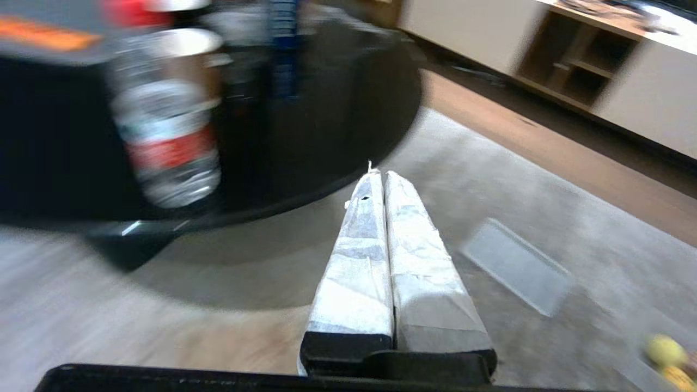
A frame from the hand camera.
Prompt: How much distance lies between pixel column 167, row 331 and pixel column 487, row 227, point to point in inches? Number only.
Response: 33.6

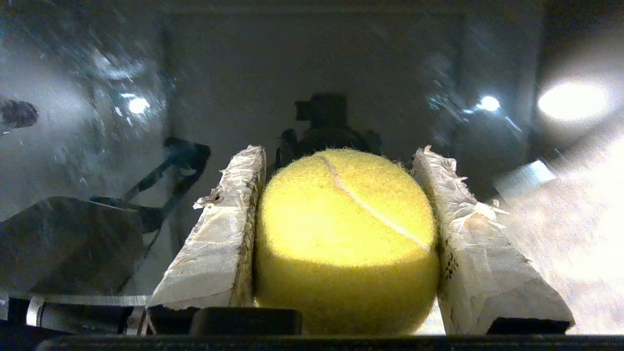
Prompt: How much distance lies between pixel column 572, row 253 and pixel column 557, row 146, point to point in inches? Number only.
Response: 2.5

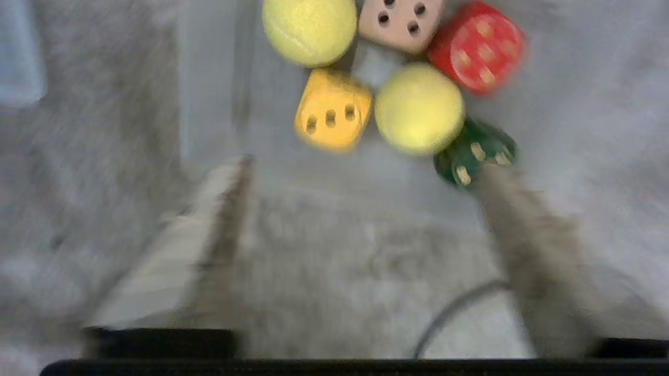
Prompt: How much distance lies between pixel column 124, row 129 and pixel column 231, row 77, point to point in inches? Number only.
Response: 4.9

